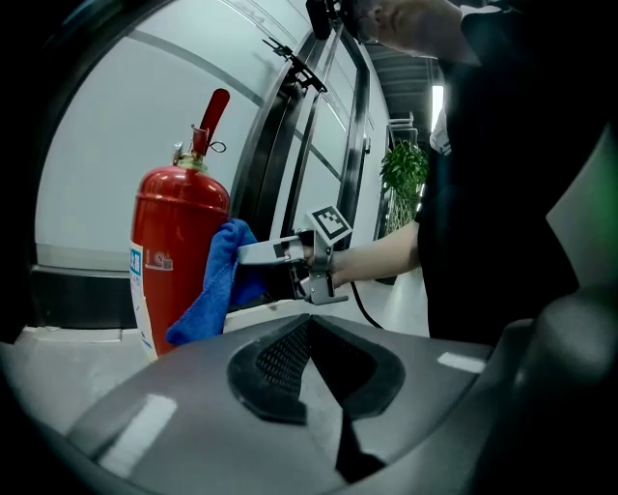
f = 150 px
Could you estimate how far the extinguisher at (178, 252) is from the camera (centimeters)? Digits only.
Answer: 12.4
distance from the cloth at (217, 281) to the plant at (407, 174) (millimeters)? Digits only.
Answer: 2003
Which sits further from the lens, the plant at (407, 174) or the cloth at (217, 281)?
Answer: plant
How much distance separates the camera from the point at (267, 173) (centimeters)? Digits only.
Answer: 53.9
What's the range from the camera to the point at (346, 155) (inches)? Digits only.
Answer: 42.6
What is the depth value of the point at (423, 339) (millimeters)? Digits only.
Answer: 60
